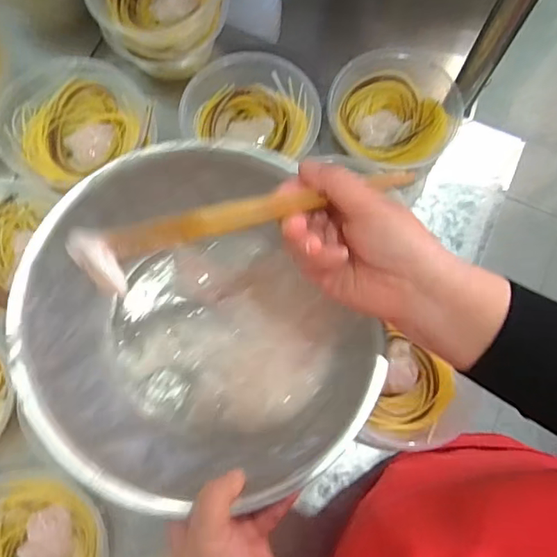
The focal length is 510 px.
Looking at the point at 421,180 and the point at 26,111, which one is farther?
the point at 421,180

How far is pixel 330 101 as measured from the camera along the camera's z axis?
2.091ft

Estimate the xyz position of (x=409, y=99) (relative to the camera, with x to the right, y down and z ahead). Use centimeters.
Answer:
(17.2, -23.5, 67.3)

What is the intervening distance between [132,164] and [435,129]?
1.333ft

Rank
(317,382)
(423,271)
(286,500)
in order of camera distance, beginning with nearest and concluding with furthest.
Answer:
(423,271)
(286,500)
(317,382)

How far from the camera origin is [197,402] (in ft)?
1.559

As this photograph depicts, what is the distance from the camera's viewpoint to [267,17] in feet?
2.772

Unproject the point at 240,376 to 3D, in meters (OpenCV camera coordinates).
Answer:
(-0.035, 0.090, 0.467)

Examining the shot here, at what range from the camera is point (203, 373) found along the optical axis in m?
0.483

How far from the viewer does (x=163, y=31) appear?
2.096ft

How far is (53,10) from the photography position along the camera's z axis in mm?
688

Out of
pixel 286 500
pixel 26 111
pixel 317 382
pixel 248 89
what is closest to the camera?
pixel 286 500

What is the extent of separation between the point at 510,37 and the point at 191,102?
37.7cm

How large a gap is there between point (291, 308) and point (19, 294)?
9.08 inches

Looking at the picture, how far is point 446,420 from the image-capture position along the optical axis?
0.568 m

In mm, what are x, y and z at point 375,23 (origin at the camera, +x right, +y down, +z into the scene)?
(215, -566, 1139)

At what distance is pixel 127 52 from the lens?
2.212 feet

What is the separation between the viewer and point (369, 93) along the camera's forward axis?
0.684 metres

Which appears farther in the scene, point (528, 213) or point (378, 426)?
point (528, 213)

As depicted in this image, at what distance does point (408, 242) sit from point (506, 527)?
18.0 cm

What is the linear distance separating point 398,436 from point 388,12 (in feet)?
2.949

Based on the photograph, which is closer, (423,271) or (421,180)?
(423,271)

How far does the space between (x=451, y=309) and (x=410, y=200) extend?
397 mm
